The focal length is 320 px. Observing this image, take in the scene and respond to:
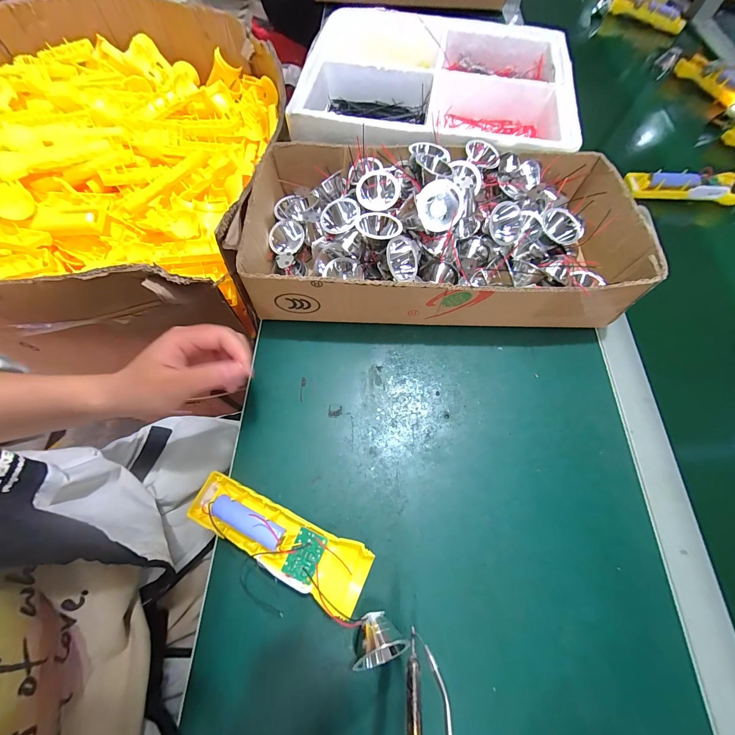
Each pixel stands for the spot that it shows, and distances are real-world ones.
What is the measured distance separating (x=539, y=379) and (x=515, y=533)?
16.2 cm

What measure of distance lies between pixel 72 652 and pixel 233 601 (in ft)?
0.33

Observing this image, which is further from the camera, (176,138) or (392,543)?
(176,138)

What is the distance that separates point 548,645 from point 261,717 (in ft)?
0.76

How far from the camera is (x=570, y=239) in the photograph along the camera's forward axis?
341 mm

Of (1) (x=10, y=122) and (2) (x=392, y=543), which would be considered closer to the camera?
(2) (x=392, y=543)

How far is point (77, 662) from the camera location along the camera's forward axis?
21.5cm

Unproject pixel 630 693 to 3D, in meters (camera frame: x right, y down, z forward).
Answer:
(0.198, 0.245, 0.238)

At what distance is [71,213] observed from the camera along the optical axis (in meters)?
0.45

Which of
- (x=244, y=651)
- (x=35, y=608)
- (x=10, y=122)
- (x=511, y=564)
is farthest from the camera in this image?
(x=10, y=122)

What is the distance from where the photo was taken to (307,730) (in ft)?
0.78

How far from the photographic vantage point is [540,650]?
0.26 meters

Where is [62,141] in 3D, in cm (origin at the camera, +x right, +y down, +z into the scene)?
(-47.5, -35.2, 49.2)

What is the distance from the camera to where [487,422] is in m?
0.33

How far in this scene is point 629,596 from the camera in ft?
0.88

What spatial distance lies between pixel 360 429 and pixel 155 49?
2.950 ft

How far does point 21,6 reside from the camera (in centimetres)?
55.9

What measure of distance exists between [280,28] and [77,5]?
0.75 m

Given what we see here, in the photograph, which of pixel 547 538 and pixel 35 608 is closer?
pixel 35 608

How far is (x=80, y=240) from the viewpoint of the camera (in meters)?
0.47

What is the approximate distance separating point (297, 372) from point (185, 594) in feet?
0.80

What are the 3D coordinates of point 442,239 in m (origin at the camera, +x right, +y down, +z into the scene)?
(0.079, -0.135, 0.333)

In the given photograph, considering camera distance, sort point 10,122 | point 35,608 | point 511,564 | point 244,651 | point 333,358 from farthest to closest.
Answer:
point 10,122 > point 333,358 > point 511,564 > point 244,651 > point 35,608
